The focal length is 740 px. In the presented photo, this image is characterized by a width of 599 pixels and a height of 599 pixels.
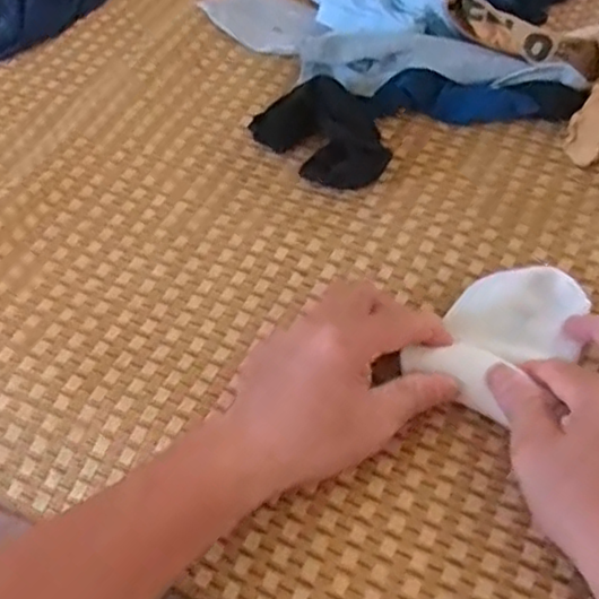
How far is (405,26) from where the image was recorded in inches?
23.20

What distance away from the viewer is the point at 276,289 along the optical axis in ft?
1.686

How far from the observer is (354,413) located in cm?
40.2

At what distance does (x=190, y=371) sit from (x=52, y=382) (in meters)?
0.088

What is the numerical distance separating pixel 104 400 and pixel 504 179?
0.330 metres

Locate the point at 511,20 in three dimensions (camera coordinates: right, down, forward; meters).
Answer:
(0.163, -0.215, 0.564)

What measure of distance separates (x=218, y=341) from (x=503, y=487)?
202mm

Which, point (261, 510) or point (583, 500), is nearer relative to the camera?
point (583, 500)

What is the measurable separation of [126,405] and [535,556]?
0.257 metres

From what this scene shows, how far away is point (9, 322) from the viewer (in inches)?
20.03

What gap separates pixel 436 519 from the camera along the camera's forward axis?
1.385ft

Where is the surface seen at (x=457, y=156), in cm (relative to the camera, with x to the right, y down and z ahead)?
(12.4, -11.2, 57.6)

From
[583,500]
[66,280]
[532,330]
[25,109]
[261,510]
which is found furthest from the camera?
[25,109]

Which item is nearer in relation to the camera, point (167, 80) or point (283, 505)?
point (283, 505)

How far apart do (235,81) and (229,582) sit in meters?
0.411

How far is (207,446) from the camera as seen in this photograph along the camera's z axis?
37.3 centimetres

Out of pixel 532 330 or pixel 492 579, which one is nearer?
pixel 492 579

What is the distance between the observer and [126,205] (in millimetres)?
567

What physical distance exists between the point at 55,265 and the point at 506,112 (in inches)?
14.42

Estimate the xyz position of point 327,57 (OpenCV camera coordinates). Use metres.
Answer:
(0.022, -0.195, 0.591)

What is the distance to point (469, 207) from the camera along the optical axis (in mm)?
537

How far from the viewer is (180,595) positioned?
1.353 ft

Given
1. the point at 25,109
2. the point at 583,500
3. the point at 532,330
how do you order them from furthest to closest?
the point at 25,109
the point at 532,330
the point at 583,500
